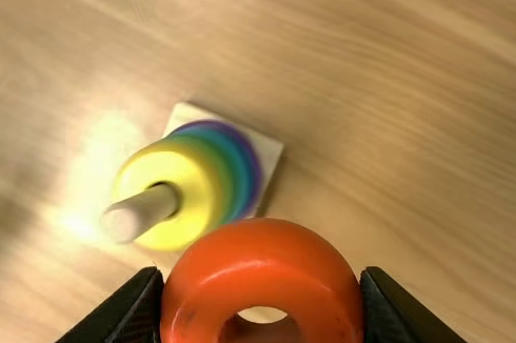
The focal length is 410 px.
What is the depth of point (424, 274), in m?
0.314
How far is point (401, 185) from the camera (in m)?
0.312
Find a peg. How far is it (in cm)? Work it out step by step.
Location: (142, 213)
Edge pixels: (131, 196), (152, 228)
Span in the image = √((152 − 131)² + (228 − 196)²) = 38 px
Real span ≈ 1.3 cm
Depth = focal length × real span / span in the image = 410 × 1.3 / 38 = 14.0 cm
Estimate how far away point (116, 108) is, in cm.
31.8
